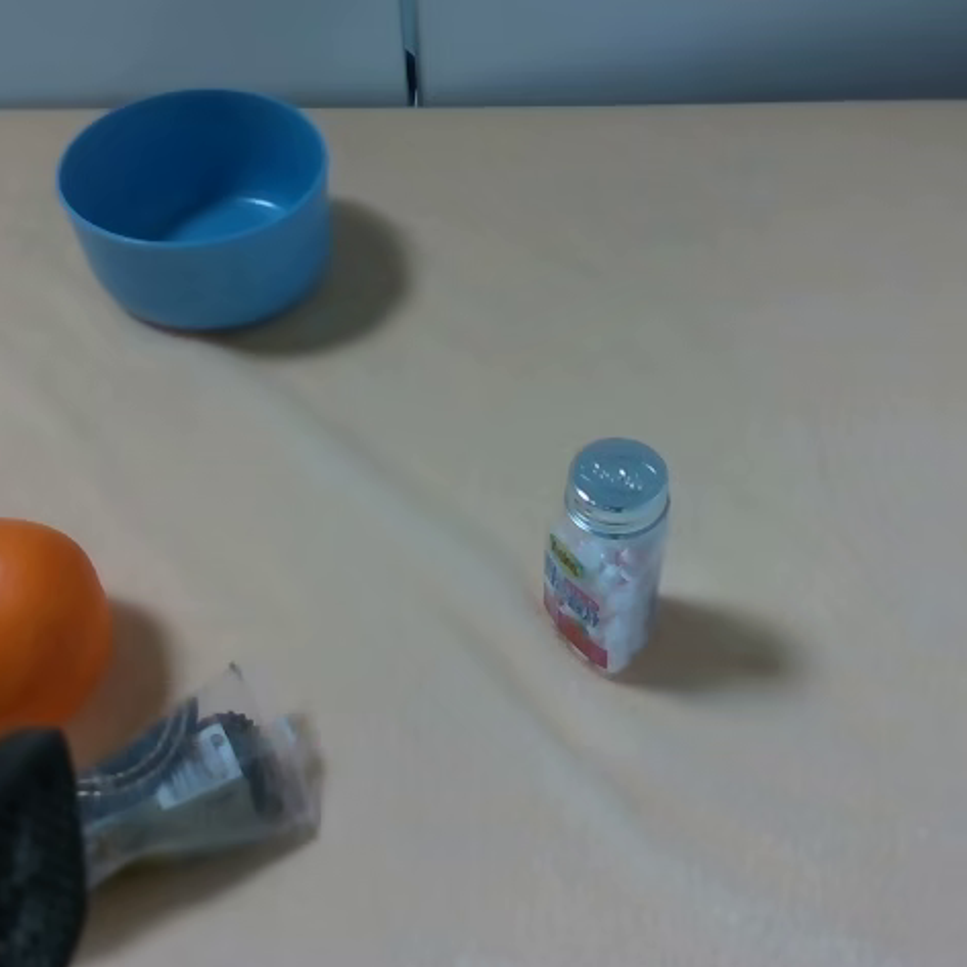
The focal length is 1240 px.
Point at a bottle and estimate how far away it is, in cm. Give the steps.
Position in the image: (606, 559)
Edges: (548, 545), (661, 563)
Span in the image = sqrt((661 - 548)**2 + (563 - 545)**2) = 114 px
Actual span ~ 3.7 cm
Depth = focal length * actual span / span in the image = 1240 * 3.7 / 114 = 40.2 cm
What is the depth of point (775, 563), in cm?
47.0
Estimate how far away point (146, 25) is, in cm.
65.0
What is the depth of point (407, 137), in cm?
64.3
